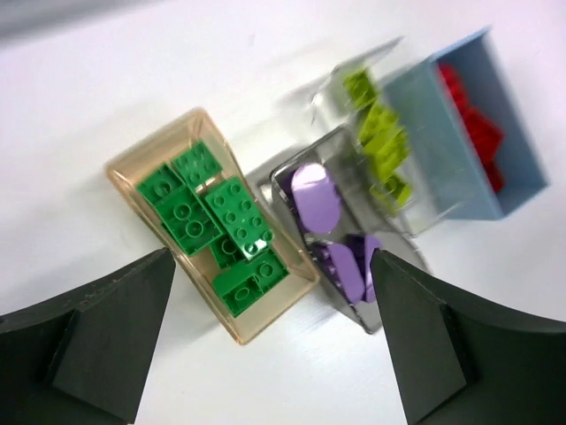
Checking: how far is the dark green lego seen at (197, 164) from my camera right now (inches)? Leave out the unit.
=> 11.2
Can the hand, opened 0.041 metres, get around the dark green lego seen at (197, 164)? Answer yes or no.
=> Yes
